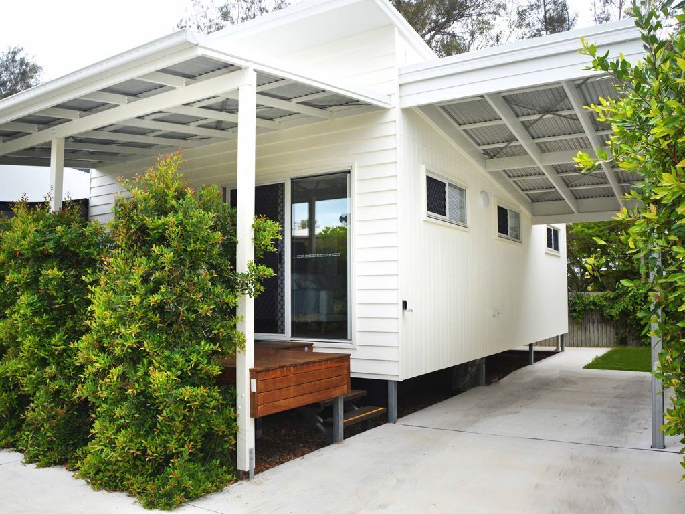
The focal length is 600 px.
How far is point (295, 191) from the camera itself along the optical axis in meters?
6.30

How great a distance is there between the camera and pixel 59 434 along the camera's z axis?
438cm

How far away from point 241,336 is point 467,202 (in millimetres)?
4266

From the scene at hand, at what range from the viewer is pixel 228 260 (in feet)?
14.0

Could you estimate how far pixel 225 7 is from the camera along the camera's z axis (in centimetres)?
1572

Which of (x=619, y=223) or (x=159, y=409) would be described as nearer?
(x=159, y=409)

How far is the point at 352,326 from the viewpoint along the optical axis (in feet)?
19.3

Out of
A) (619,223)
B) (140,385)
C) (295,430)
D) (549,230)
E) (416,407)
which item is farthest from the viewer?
(619,223)

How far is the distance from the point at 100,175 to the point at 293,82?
4.55 m

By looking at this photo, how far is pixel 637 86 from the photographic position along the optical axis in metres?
2.54

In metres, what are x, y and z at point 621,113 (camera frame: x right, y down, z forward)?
(1.18, -0.61, 2.54)

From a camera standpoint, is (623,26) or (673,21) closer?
(623,26)

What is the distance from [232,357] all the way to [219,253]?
0.74 m

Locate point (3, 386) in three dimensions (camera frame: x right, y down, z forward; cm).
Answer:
(-271, 104, 480)

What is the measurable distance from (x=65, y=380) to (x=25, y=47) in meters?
17.3

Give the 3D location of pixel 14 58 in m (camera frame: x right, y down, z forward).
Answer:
(-9.56, -5.78, 17.45)

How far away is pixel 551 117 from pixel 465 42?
9.74 metres

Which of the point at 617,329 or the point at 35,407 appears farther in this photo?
the point at 617,329

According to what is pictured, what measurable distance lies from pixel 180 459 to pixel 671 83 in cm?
327

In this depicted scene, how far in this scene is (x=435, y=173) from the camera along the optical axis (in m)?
6.60

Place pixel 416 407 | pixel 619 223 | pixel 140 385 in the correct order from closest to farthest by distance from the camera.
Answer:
pixel 140 385 → pixel 416 407 → pixel 619 223

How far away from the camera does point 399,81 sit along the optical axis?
5930mm

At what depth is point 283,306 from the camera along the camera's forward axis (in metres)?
6.25
